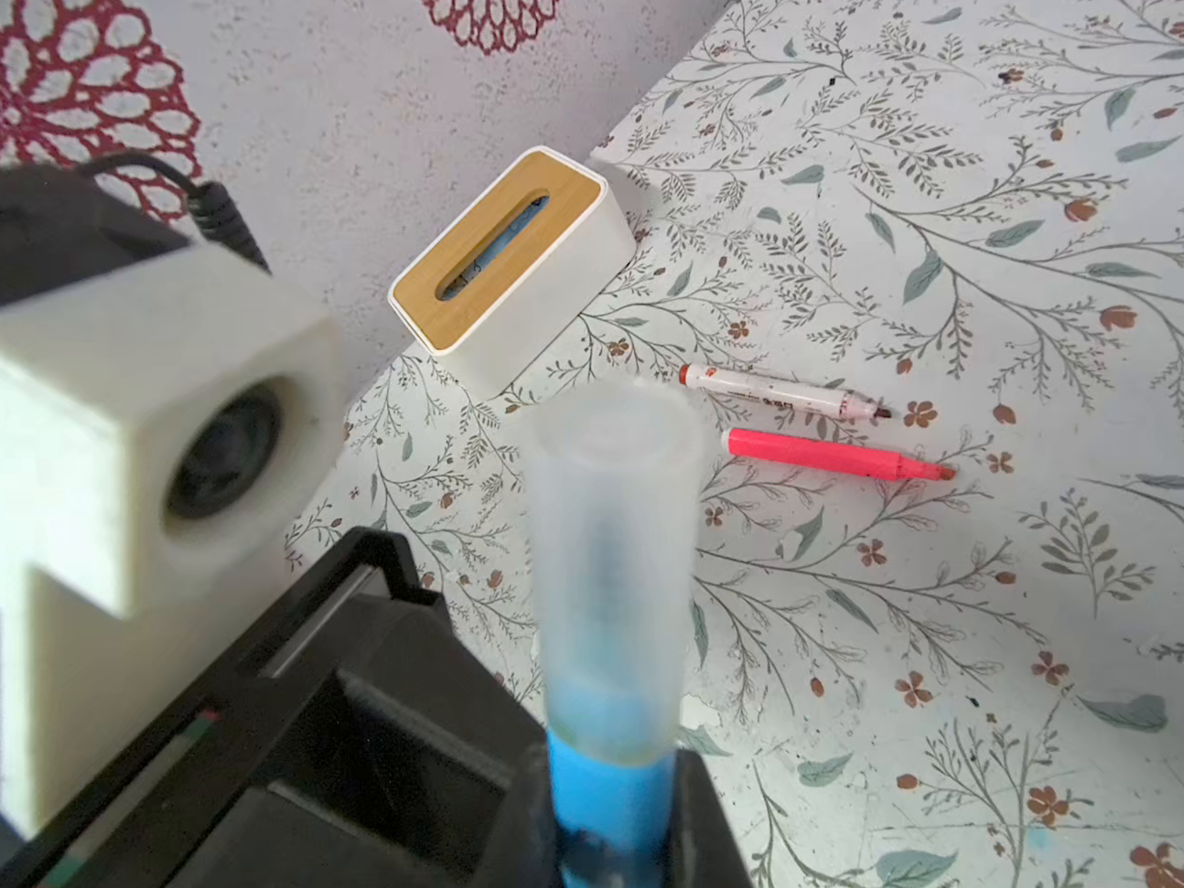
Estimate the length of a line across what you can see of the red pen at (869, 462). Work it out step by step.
Actual size ~ 12.0 cm
Edge pixels: (724, 439), (954, 476)
Apparent size = sqrt((954 - 724)**2 + (476 - 439)**2) = 233 px
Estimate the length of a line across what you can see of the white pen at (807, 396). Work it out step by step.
Actual size ~ 12.7 cm
Edge pixels: (681, 369), (890, 415)
Apparent size = sqrt((890 - 681)**2 + (415 - 369)**2) = 214 px
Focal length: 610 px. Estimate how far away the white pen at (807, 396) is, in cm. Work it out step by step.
Distance from the camera = focal length * actual size / apparent size = 610 * 12.7 / 214 = 36.2 cm
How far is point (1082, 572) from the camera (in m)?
0.27
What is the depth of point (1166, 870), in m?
0.22
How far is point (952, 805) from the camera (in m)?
0.25
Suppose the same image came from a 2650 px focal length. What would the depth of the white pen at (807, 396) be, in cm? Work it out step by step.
Distance from the camera = focal length * actual size / apparent size = 2650 * 12.7 / 214 = 157.3 cm
